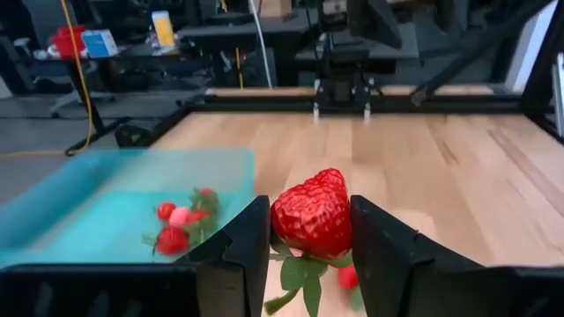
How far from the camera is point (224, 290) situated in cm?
5.0

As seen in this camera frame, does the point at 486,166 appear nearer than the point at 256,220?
No

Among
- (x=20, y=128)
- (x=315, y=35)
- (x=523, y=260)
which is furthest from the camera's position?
(x=20, y=128)

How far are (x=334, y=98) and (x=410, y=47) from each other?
37.8 cm

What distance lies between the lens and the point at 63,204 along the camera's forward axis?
39.1cm

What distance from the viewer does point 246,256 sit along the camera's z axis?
6.4 centimetres

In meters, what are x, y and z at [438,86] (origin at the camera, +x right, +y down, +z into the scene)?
(0.303, -0.147, 0.559)

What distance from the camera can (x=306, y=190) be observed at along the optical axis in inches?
3.87

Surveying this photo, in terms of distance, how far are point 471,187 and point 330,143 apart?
227 mm

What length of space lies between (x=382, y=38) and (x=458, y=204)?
0.223 meters

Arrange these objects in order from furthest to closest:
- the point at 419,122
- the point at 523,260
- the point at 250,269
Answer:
1. the point at 419,122
2. the point at 523,260
3. the point at 250,269

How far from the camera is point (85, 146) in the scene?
2.670 metres

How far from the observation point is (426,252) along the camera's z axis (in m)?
0.065

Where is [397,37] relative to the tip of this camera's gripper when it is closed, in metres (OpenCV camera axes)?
(0.101, -0.141, 0.169)

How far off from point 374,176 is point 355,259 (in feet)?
1.128

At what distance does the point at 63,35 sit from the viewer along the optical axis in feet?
6.528

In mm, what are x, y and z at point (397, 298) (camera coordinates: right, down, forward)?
(27, 33, 67)

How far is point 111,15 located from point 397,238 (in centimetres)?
406.0

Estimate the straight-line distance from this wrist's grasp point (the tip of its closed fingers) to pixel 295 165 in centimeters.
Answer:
35.2

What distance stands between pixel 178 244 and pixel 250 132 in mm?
319

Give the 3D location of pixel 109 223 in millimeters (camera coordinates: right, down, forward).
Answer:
(-231, 82, 375)

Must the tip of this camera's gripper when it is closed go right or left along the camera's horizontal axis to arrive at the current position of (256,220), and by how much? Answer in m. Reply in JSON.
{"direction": "left", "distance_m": 0.018}

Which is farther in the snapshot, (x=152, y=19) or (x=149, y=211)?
(x=152, y=19)

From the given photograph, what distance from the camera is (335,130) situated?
1.825 feet

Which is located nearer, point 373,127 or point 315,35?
point 373,127

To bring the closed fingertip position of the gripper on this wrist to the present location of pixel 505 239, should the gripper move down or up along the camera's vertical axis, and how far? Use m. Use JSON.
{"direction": "down", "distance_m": 0.065}

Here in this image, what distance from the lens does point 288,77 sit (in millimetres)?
958
